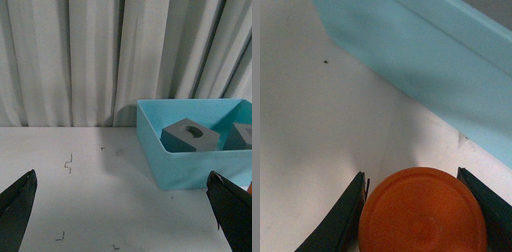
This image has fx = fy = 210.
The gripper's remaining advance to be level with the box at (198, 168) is 0.224 metres.
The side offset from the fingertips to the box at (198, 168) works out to 0.179 metres right.
